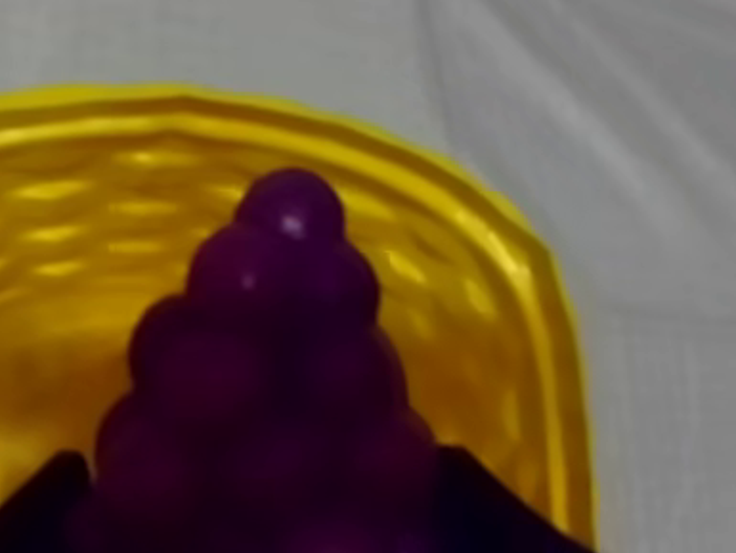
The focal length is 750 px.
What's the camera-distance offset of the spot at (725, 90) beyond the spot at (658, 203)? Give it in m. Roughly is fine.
0.06 m

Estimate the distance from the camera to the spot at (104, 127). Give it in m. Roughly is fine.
0.14 m

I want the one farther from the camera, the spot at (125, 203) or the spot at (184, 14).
the spot at (184, 14)

